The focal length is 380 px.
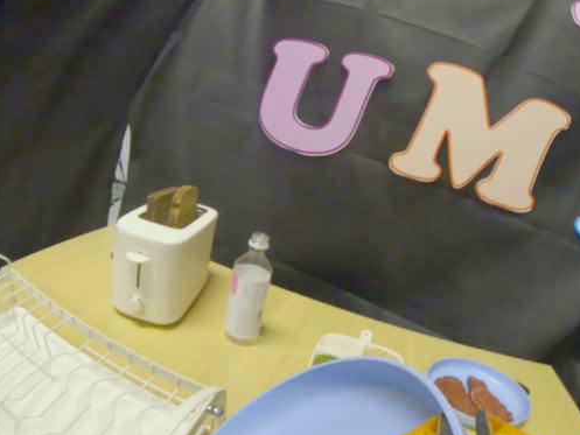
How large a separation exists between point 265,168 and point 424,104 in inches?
16.46

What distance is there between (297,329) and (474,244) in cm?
45.5

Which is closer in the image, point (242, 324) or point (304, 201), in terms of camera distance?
point (242, 324)

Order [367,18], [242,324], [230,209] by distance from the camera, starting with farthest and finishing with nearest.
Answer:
1. [230,209]
2. [367,18]
3. [242,324]

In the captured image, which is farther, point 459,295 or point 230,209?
point 230,209

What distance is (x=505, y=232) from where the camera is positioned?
2.501 feet

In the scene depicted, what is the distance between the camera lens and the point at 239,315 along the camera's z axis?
596 millimetres

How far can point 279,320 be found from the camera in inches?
28.25

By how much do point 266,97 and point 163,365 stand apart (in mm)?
730

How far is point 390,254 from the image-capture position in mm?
874

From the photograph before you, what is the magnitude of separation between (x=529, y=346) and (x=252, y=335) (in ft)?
2.16

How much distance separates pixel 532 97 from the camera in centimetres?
71.4

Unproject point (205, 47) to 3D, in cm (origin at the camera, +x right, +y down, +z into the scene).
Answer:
(-31.0, -55.3, 100.5)

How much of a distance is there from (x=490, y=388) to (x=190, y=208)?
0.66 meters

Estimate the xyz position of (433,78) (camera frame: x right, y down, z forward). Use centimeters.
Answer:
(29.5, -37.9, 79.6)

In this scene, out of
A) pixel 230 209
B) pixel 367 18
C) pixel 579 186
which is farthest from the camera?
pixel 230 209

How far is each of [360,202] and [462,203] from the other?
0.784 feet

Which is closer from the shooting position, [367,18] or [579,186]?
[579,186]

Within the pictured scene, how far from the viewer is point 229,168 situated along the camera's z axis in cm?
100.5

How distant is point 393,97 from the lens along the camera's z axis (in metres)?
0.84

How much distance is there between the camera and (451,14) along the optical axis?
77.0cm

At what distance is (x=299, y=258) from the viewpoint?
966 mm

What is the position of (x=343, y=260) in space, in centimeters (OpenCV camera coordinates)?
(13.0, 12.0, 92.2)
